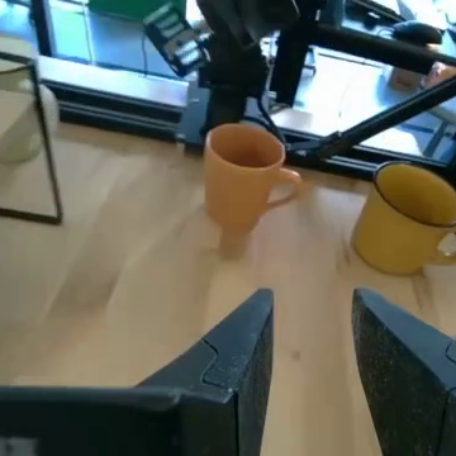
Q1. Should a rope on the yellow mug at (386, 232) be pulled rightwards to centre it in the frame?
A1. No.

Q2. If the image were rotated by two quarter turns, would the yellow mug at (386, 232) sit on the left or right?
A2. Left.

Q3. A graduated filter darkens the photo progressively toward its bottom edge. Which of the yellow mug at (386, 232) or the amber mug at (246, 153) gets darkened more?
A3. The yellow mug.

